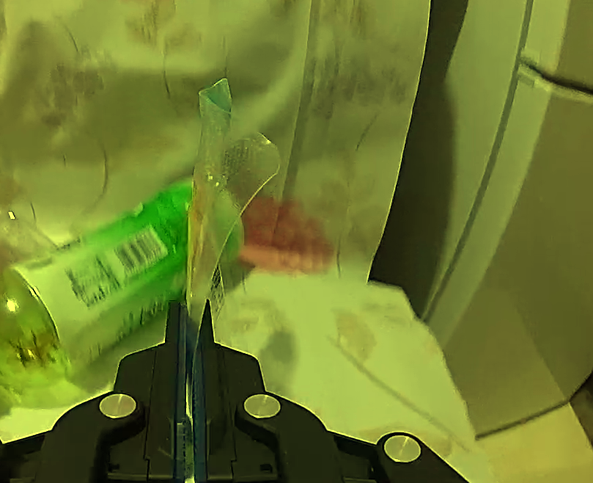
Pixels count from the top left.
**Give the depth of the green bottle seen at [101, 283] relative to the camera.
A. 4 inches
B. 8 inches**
B. 8 inches

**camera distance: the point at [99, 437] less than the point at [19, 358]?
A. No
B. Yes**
B. Yes

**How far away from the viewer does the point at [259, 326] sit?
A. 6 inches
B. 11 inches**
B. 11 inches

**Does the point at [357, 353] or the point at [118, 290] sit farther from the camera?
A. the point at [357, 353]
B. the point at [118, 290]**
A. the point at [357, 353]

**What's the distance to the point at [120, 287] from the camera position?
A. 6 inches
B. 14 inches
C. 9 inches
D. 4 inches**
C. 9 inches

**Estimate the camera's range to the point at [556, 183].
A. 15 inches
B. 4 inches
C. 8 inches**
A. 15 inches

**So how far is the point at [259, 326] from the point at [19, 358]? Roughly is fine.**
6 inches

